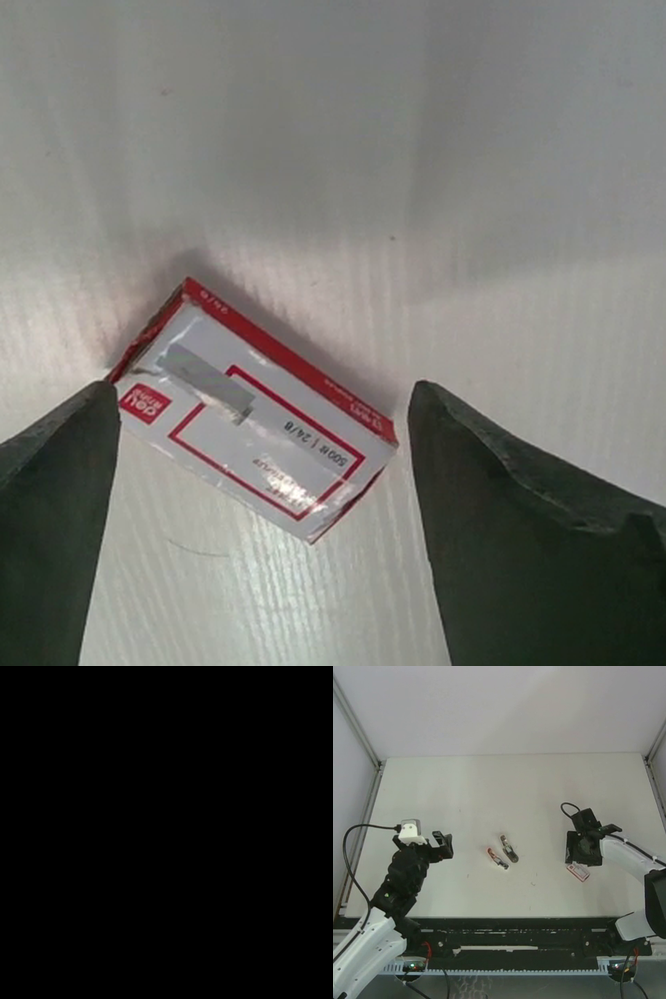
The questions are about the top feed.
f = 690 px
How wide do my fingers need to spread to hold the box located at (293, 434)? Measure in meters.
0.040
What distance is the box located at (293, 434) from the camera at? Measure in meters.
0.167
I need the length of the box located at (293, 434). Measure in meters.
0.069
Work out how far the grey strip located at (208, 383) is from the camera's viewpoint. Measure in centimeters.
16.1
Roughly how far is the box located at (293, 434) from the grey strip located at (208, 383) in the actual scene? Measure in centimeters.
2.5
